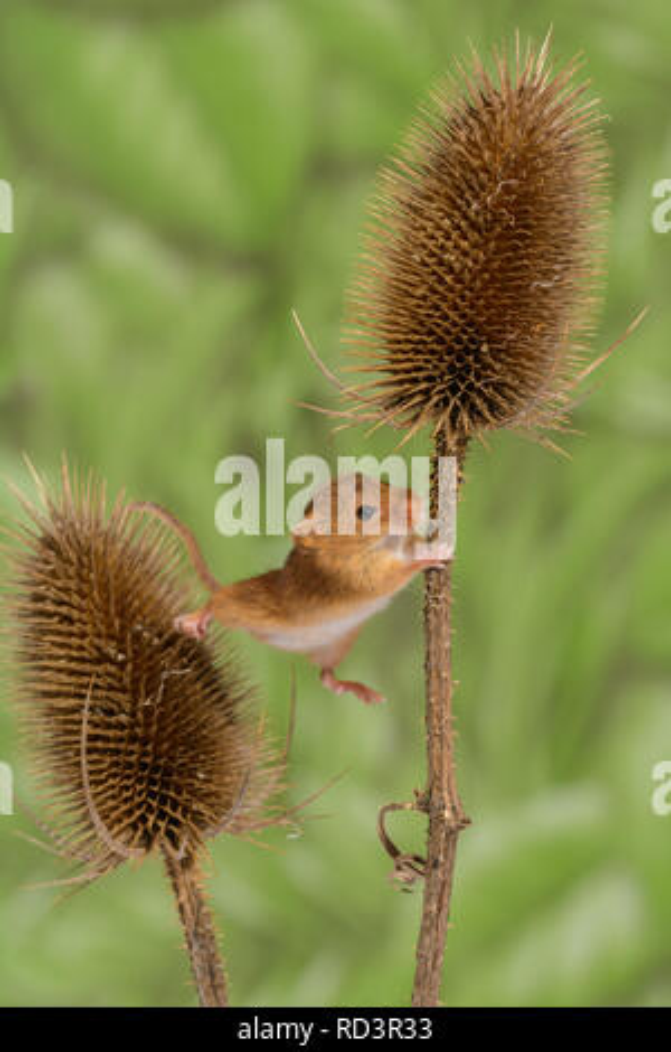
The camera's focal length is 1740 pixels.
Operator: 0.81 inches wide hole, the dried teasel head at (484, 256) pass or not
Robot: No.
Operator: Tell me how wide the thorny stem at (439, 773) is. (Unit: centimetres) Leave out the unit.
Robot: 0.4
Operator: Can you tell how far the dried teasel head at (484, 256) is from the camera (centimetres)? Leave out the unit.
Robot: 32.6
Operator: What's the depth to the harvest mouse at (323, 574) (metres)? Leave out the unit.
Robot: 0.317
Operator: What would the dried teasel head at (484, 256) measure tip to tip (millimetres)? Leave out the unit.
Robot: 80
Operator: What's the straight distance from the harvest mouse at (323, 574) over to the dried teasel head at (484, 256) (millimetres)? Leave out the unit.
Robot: 67
